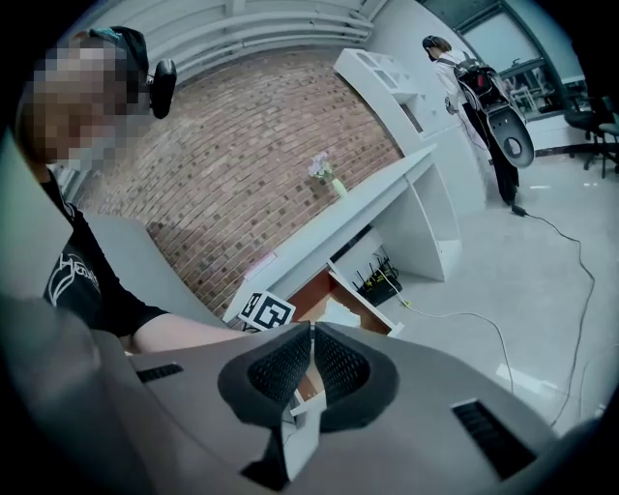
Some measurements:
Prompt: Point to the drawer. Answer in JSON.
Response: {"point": [341, 289]}

